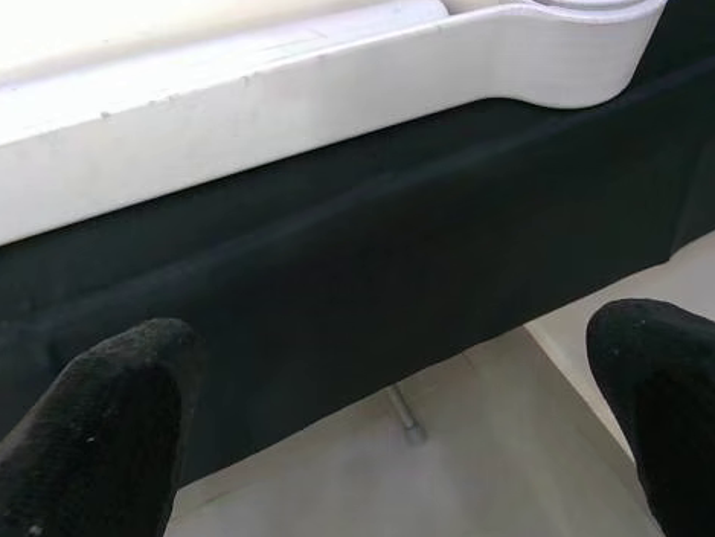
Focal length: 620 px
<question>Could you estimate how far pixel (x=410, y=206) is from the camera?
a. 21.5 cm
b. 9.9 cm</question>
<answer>a.</answer>
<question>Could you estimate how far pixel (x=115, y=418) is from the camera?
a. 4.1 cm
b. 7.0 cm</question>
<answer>b.</answer>
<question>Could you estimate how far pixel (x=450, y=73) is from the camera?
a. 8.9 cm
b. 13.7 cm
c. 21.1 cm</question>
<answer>c.</answer>
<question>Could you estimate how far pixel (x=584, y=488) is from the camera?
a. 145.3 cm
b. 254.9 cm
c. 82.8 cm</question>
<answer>c.</answer>
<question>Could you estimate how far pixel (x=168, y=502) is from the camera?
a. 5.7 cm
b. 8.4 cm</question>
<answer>b.</answer>
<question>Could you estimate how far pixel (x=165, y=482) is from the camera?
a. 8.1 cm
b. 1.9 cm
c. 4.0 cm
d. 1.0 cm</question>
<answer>a.</answer>
